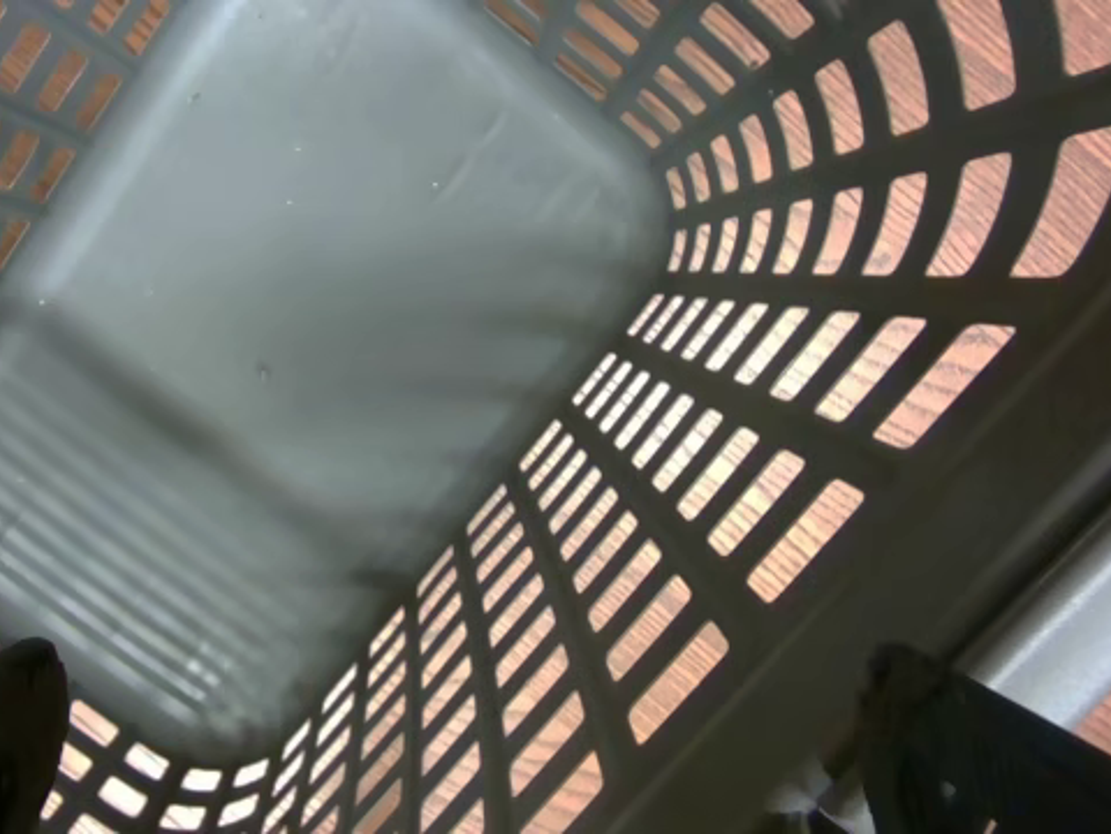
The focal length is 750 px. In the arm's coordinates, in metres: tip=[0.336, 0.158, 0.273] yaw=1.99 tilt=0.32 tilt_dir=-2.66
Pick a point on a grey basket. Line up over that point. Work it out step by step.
Grey basket: pixel (871, 404)
Going straight down, the gripper lands at: (458, 414)
Offset right in the image ≈ 0.084 m
Offset up in the image ≈ 0.029 m
Image right, in the arm's axes = (cos(yaw), sin(yaw)) = (cos(1.99), sin(1.99)) = (-0.407, 0.913)
Image up, in the arm's axes = (-sin(yaw), cos(yaw)) = (-0.913, -0.407)
Move = offset right × image right + offset up × image up = 0.084 × (-0.407, 0.913) + 0.029 × (-0.913, -0.407) = (-0.061, 0.065) m
New position = tip + move = (0.336, 0.158) + (-0.061, 0.065) = (0.275, 0.223) m
Length of the move = √((-0.061)² + 0.065²) = 0.089 m
Lined up to begin with (within 0.02 m)? 0.089 ≥ 0.02, so no
